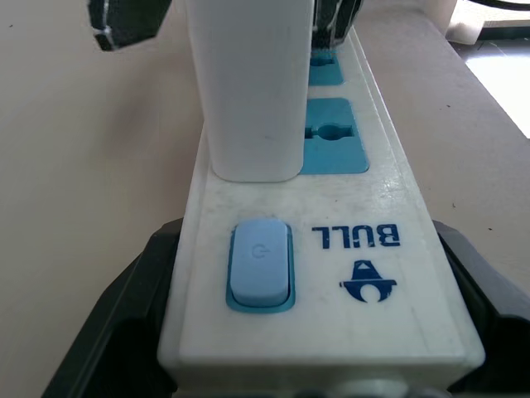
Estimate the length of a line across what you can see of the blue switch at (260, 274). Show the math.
Physical span ≈ 1.9 cm
Edge pixels: (260, 218), (260, 313)
Span in the image = 313 − 218 = 95 px
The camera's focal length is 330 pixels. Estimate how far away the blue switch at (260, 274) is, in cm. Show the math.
Distance = focal length × physical span ÷ span in the image = 330 × 1.9 ÷ 95 = 6.6 cm
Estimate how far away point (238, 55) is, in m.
0.06
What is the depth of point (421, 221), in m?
0.07
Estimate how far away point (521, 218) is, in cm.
11.6
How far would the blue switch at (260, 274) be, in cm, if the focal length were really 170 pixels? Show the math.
Distance = focal length × physical span ÷ span in the image = 170 × 1.9 ÷ 95 = 3.4 cm
